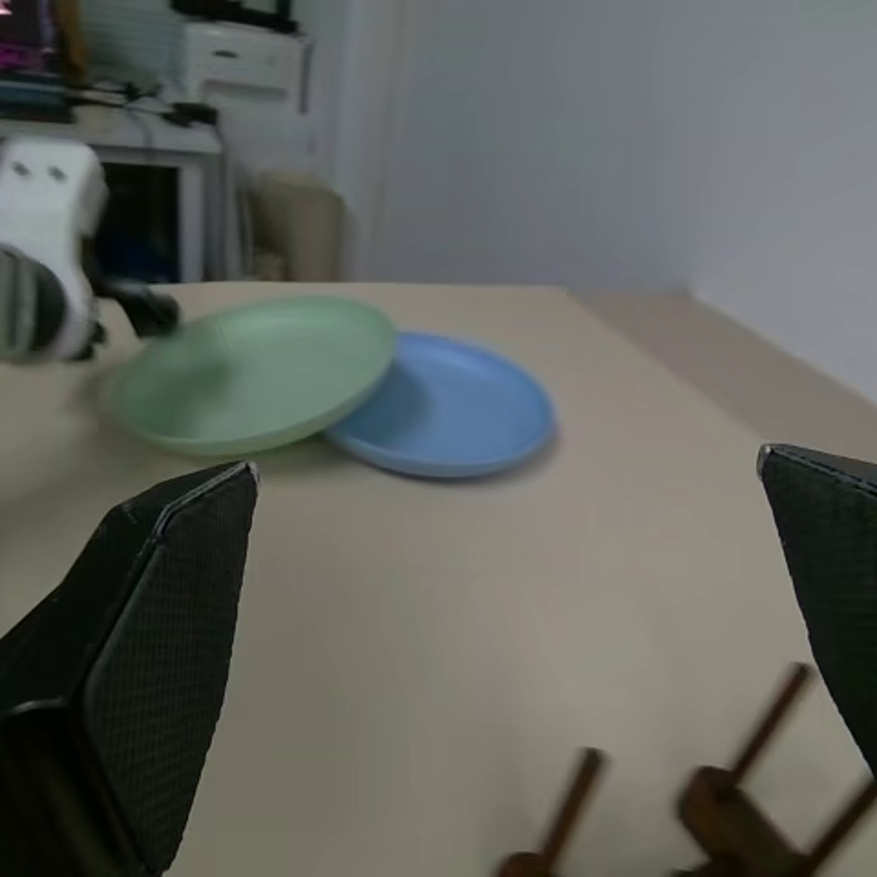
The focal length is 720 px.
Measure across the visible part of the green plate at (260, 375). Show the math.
Physical span ≈ 18.5 cm
Edge pixels: (112, 413), (396, 342)
Apparent span = √((396 - 112)² + (413 - 342)²) = 293 px
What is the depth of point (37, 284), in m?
0.349
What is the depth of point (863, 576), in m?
0.078
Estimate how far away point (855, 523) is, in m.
0.079
